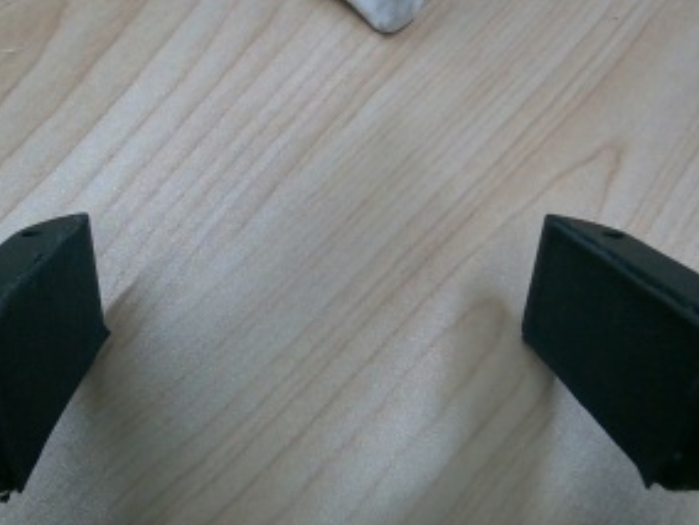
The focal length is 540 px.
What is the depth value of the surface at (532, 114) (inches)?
5 in.
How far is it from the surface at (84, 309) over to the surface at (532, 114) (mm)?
105 mm.
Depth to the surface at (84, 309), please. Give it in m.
0.08 m.
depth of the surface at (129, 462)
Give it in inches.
3 in.
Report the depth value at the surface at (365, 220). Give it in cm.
11 cm.
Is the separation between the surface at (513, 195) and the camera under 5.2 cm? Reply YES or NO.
NO.
